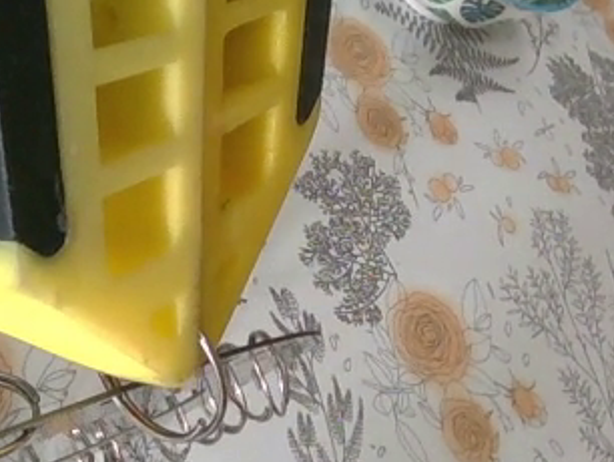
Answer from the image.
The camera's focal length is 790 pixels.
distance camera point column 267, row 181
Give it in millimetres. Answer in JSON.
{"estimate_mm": 98}
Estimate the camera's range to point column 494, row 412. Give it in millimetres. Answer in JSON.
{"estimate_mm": 339}
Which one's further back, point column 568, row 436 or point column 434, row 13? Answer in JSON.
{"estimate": "point column 434, row 13"}
